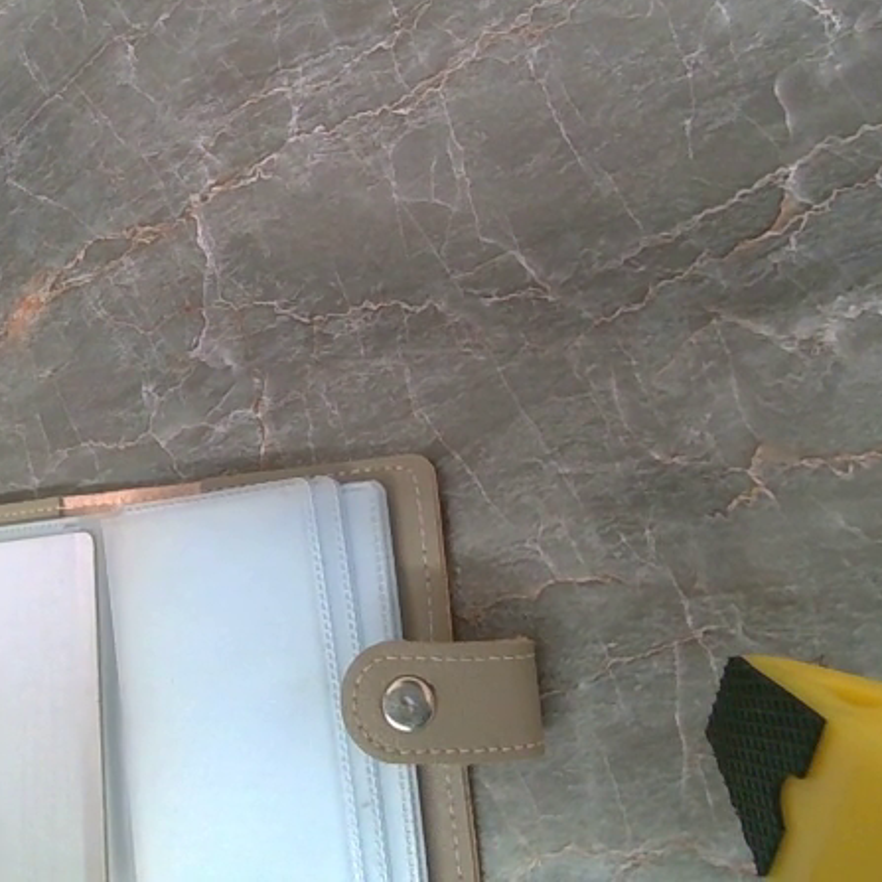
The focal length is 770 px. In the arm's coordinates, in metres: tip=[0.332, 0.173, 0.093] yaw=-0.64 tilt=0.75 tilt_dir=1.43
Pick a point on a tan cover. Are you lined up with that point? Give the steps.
Tan cover: pixel (484, 683)
Spot straight below the gripper: (462, 638)
Error right in the image ~ 0.004 m
Error up in the image ~ -0.008 m
Image right, in the arm's axes = (cos(yaw), sin(yaw)) = (cos(-0.64), sin(-0.64)) = (0.802, -0.597)
Image up, in the arm's axes = (-sin(yaw), cos(yaw)) = (0.597, 0.802)
Move = error right * image right + error up * image up = 0.004 * (0.802, -0.597) + (-0.008) * (0.597, 0.802) = (-0.002, -0.009) m
Goal = tip + move = (0.332, 0.173) + (-0.002, -0.009) = (0.330, 0.164) m
Distance to move = sqrt((-0.002)**2 + (-0.009)**2) = 0.009 m
Lined up (within 0.02 m)? 0.009 < 0.02, so yes
